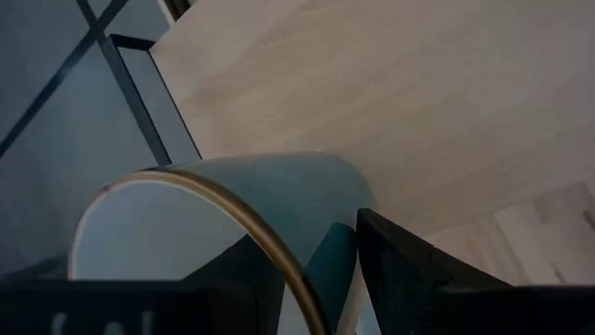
<question>How far does the camera sit from the point at column 371, row 121 in centimetres? Just the number.</question>
<answer>18.0</answer>
<question>Estimate, in the real 3D scene, the distance from the point at column 190, row 25 to the point at column 215, row 43. I need it in centimetres. Just the number.</question>
<answer>2.7</answer>
<question>Determine whether the point at column 423, row 115 or the point at column 215, row 43 is closer to the camera.</question>
<answer>point at column 423, row 115</answer>
<question>Distance of the point at column 190, row 25 from the lens in centimetres? Just the number.</question>
<answer>22.5</answer>
<question>Let me know the depth of the point at column 30, row 247. I need it in centimetres. Just the number.</question>
<answer>180.2</answer>
